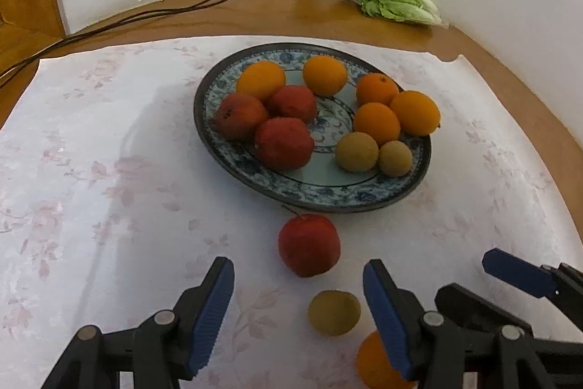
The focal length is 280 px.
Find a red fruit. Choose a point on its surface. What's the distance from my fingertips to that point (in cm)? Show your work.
Where the fingertips would meet: pixel (295, 264), depth ≈ 13.1 cm
Red fruit: pixel (309, 245), depth ≈ 12.6 cm
Forward = object depth − fingertip depth = 12.6 − 13.1 = -0.5 cm
Right of the fingertips ≈ 0.6 cm
Down from the fingertips ≈ -1.0 cm
Straight-line distance = √(forward² + right² + down²) = √((-0.5)² + 0.6² + (-1.0)²) = 1.3 cm
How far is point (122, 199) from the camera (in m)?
0.145
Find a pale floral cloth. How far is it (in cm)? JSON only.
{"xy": [100, 208], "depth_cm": 13.9}
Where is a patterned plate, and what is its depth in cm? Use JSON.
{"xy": [322, 186], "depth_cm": 16.8}
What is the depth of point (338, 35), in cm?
32.3
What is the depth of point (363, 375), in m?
0.101
